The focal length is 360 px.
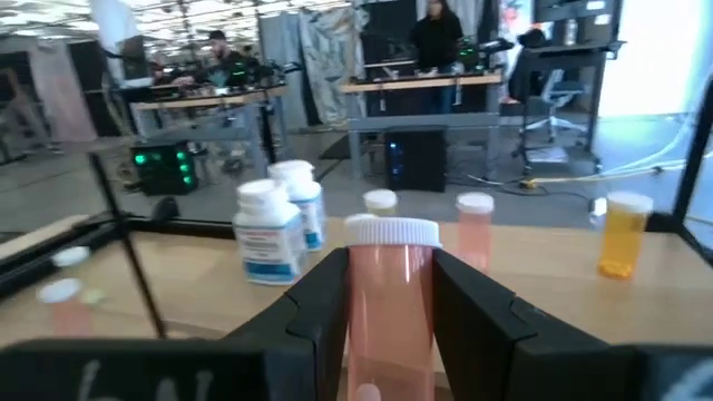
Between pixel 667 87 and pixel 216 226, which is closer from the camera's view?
pixel 216 226

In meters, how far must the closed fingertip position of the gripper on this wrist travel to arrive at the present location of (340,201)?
2.513

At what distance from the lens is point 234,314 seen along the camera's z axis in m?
0.275

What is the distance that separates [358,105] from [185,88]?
1.776 meters

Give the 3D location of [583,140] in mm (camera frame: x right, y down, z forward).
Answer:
(1846, -464, 2875)

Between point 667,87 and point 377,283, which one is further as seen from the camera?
point 667,87

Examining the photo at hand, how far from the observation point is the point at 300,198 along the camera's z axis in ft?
1.071

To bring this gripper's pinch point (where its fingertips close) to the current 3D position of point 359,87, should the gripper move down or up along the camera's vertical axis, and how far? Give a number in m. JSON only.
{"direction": "up", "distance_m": 0.898}

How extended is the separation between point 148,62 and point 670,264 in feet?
15.149

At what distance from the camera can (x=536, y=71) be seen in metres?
2.848

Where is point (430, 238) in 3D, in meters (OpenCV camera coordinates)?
(0.021, 0.011, 0.099)

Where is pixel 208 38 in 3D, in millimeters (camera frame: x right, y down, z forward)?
(-1676, -1831, 4077)

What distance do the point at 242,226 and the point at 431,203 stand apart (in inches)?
80.06

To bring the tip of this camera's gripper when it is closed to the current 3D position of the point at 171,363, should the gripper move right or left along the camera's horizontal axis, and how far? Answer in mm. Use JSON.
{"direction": "left", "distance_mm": 28}

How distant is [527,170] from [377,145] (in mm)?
1206

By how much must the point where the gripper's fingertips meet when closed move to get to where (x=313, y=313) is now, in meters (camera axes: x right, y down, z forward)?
(-0.018, 0.002, -0.046)

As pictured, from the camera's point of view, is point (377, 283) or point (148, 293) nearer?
point (377, 283)

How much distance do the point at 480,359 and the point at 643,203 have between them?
24.8cm

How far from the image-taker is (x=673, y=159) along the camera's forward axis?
2.369 metres

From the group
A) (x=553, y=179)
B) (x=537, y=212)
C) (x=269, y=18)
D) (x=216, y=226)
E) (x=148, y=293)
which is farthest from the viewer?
(x=269, y=18)

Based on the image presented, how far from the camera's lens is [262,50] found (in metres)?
4.258

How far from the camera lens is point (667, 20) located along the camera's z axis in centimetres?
297.6

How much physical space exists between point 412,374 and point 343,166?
3.347 meters

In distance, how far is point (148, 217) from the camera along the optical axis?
538 mm

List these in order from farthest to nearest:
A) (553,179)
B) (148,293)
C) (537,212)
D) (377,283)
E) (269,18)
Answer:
(269,18) → (553,179) → (537,212) → (148,293) → (377,283)

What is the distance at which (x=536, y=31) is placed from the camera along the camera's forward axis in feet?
8.816

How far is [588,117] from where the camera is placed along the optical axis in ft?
9.340
